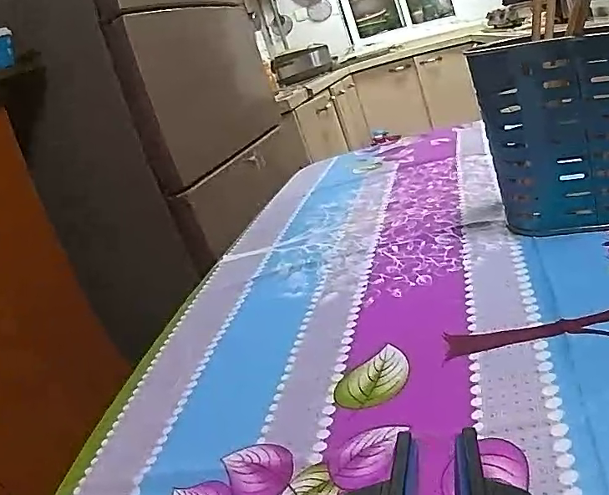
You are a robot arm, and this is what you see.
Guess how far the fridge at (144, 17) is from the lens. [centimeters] Around 86.7 cm.
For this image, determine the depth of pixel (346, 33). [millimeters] Estimated at 3364 mm.
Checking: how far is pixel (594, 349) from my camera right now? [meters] I'd estimate 0.224 m.
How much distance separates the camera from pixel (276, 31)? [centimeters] Somewhere near 342.1 cm.
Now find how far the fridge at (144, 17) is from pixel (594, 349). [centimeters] Around 92.4 cm, point to point.
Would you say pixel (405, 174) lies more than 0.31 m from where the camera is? Yes
